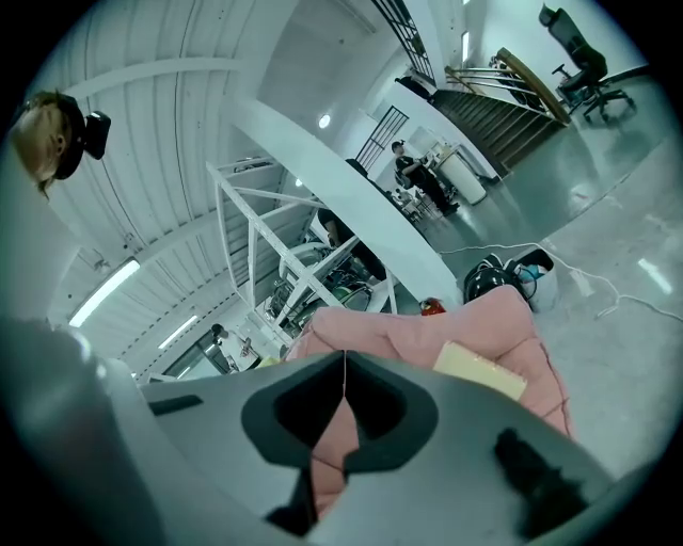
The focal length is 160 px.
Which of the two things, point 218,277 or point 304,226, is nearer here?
point 304,226

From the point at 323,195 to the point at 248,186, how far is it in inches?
24.74

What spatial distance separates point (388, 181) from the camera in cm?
583.5

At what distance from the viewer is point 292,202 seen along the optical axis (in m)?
1.001

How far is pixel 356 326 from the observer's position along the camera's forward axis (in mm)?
592

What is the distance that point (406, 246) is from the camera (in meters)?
0.984

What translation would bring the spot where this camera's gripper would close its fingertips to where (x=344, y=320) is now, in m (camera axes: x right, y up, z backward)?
(0.006, -0.141, -0.519)

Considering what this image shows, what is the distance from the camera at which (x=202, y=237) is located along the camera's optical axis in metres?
2.175

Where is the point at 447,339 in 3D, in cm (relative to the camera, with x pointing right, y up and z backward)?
(30.2, -19.9, -40.5)

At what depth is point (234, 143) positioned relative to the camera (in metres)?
1.230

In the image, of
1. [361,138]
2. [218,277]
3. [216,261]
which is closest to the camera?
[216,261]

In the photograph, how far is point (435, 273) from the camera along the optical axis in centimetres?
96.9

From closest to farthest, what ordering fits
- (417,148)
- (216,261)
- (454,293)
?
(454,293) < (216,261) < (417,148)

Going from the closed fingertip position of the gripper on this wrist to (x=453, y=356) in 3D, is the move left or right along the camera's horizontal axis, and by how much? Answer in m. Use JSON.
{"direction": "right", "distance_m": 0.305}

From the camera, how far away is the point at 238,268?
6.031 ft

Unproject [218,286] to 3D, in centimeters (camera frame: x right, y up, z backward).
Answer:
(-321.4, -36.8, -349.2)

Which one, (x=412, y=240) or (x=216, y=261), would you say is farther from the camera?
(x=216, y=261)

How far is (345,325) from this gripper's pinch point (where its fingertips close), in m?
0.526

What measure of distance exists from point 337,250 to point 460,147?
2.724 m

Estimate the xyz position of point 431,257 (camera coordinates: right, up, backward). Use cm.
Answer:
(57.8, 9.5, -99.1)

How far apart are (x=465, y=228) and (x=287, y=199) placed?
194.8 cm

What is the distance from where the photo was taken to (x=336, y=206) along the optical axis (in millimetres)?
1002

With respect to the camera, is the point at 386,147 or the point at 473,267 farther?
the point at 386,147

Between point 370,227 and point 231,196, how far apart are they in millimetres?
866

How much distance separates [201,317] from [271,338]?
2.233 meters

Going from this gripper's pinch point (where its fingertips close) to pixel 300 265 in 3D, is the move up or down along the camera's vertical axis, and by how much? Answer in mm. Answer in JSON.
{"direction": "up", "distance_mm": 87}

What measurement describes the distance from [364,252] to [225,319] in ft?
15.474
